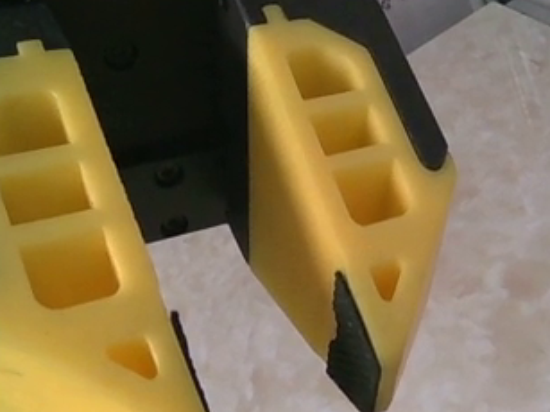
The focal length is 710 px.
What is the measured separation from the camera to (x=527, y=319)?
0.43 m

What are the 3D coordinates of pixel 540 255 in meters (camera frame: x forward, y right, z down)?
(0.468, 0.183, 0.034)

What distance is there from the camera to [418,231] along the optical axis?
106 mm

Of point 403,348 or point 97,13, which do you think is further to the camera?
point 97,13

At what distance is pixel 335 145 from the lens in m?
0.12

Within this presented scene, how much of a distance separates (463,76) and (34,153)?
2.036 feet

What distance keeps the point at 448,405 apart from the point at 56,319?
1.216ft

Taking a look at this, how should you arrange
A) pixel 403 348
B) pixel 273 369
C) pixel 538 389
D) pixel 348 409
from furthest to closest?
pixel 273 369, pixel 348 409, pixel 538 389, pixel 403 348

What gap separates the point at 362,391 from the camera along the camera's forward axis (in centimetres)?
10.3

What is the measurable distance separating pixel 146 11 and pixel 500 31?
2.082 feet

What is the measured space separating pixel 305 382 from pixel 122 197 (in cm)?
40.9

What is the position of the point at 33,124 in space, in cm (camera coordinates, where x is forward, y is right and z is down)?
(11.0, -3.6, -1.2)

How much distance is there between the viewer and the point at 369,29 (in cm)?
12.6

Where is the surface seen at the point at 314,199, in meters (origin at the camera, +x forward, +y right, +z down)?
(0.108, 0.006, -0.001)

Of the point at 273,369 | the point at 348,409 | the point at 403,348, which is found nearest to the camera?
the point at 403,348

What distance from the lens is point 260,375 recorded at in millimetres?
516

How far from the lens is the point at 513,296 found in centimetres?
45.5

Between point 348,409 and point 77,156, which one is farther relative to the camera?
point 348,409

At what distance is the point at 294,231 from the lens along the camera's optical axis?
11.9cm

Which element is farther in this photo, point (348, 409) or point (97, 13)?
point (348, 409)

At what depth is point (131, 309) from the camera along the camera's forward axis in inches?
3.67

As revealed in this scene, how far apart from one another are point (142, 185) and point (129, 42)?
33mm

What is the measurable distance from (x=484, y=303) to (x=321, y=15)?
375mm
